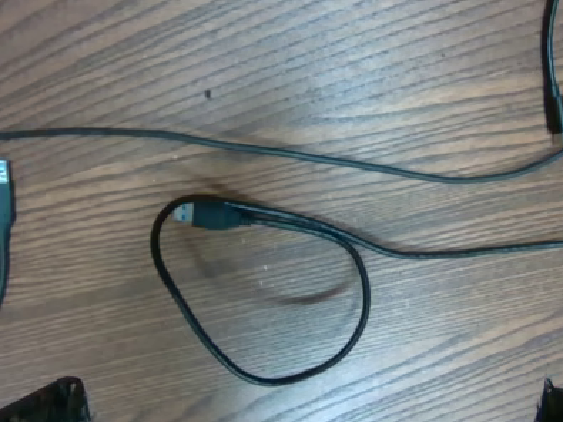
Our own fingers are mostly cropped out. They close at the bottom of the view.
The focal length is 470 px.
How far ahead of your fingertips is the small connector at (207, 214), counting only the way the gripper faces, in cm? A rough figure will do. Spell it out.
Nineteen centimetres.
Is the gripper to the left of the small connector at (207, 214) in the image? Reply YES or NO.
NO.
